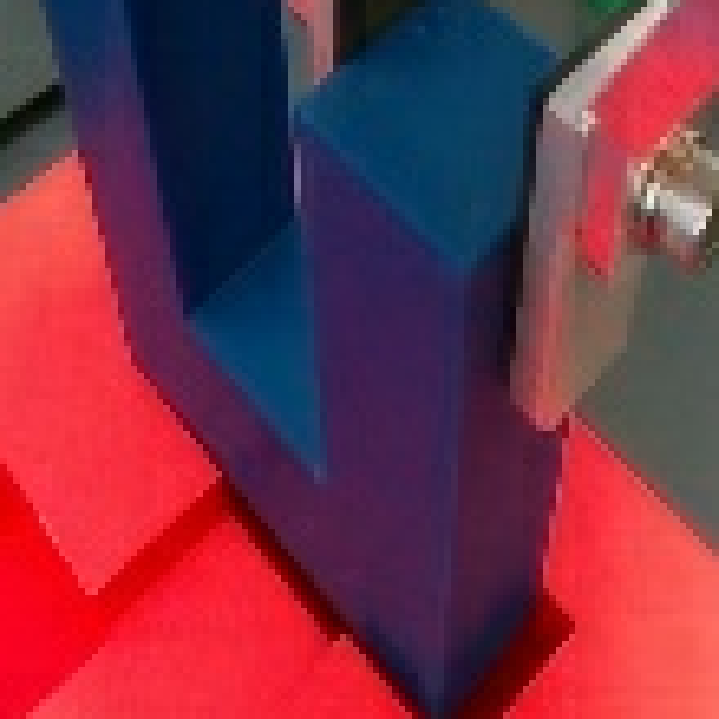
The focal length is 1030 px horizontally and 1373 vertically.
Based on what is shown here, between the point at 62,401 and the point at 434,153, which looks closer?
the point at 434,153

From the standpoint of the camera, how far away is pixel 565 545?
8.22 inches

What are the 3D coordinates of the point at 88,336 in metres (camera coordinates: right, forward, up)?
(-0.064, 0.247, 0.004)

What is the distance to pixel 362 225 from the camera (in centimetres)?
13.8

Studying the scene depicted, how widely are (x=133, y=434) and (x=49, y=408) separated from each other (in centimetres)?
2.1

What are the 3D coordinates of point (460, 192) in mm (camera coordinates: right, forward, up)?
(13, 130, 15)

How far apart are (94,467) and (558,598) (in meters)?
0.103

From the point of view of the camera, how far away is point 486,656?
0.651 feet

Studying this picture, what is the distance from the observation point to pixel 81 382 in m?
0.240

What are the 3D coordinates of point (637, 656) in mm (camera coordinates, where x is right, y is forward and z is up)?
(54, 195, -44)

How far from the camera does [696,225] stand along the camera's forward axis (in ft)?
0.376

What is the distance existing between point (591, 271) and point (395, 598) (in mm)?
71

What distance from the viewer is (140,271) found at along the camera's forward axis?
21.7cm

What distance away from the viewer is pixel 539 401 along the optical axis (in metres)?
0.141

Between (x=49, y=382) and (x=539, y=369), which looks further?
(x=49, y=382)

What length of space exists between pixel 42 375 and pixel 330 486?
0.090 meters

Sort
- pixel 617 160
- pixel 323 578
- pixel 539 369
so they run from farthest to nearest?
1. pixel 323 578
2. pixel 539 369
3. pixel 617 160

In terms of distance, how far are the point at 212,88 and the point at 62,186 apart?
0.100 meters

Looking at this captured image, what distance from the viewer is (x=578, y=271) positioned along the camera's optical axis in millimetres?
129

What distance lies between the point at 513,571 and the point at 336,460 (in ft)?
0.121

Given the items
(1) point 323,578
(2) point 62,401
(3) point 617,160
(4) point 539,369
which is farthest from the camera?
(2) point 62,401

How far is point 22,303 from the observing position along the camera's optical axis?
254 millimetres

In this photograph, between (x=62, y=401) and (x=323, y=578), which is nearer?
(x=323, y=578)
